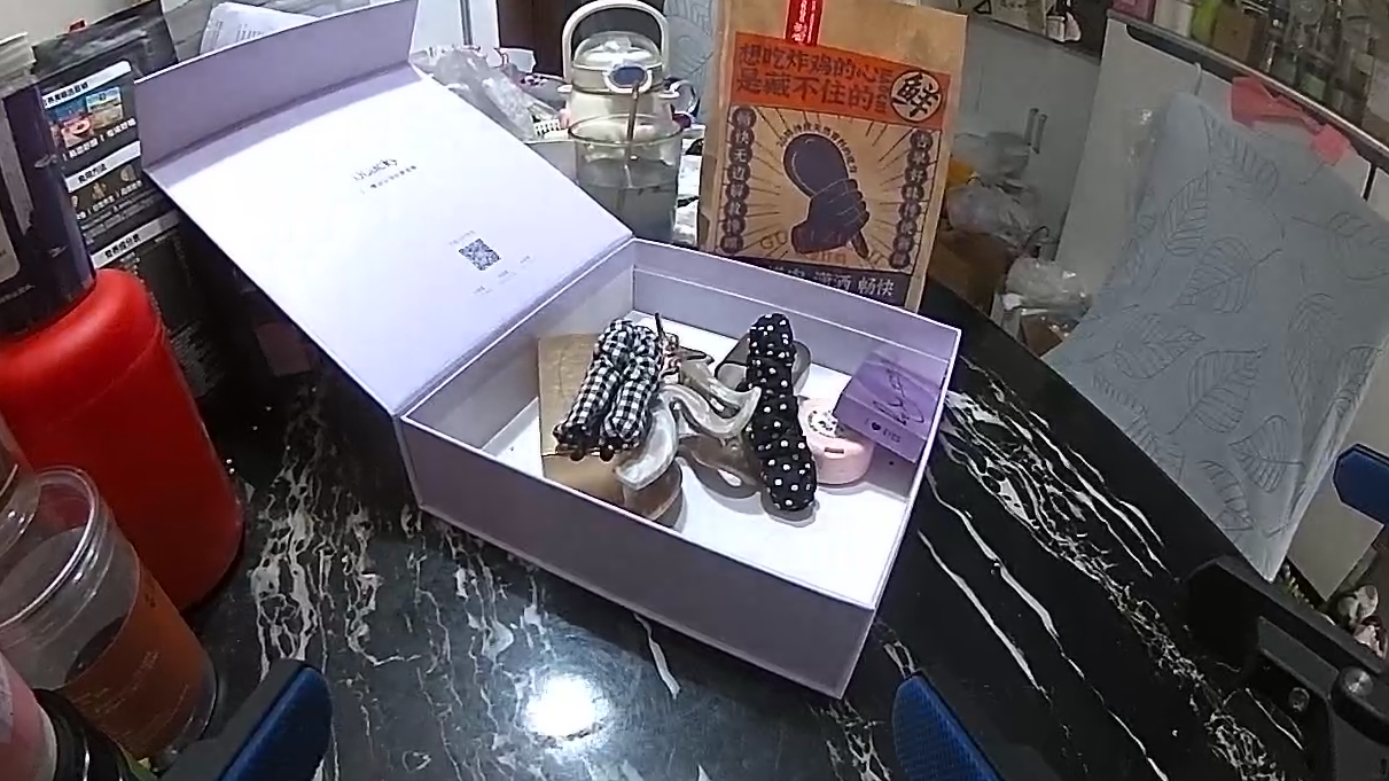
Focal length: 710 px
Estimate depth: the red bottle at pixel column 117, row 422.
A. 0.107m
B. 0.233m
B
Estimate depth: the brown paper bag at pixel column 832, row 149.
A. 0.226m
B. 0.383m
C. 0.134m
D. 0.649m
B
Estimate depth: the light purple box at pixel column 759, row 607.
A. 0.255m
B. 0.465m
A
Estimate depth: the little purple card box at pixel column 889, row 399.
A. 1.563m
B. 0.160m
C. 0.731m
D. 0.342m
D
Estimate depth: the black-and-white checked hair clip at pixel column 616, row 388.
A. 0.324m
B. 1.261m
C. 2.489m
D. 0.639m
A
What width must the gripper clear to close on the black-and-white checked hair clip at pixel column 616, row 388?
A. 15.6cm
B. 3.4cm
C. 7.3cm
B
